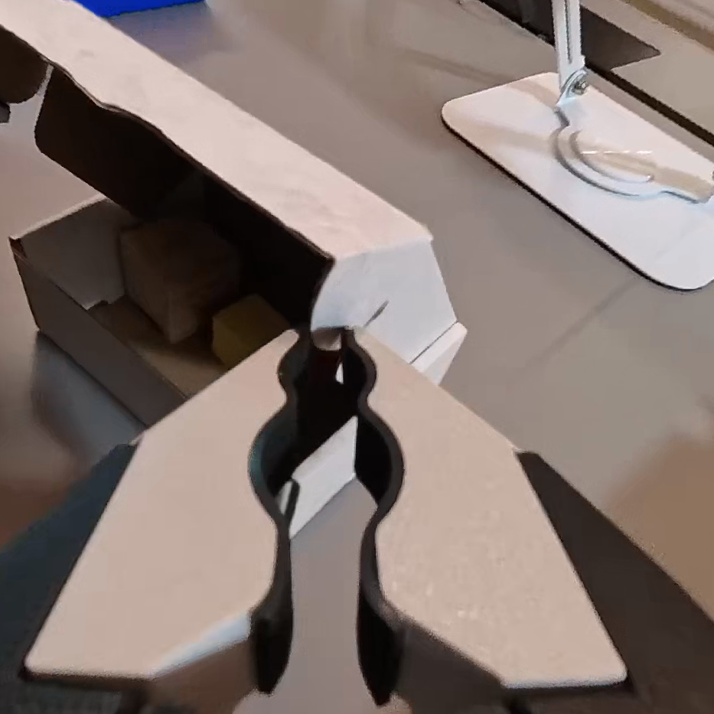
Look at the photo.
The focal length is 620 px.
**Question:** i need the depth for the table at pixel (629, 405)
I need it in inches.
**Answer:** Approx. 12.7 in.

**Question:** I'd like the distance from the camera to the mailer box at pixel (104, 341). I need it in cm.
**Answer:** Approx. 23.5 cm.

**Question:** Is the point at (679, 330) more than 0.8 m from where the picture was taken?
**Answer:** No.

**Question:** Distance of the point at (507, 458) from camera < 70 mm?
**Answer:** No.

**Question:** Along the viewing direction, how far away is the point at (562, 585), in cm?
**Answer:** Approx. 7.3 cm.

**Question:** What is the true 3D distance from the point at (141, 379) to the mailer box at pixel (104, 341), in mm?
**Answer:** Approx. 21 mm.

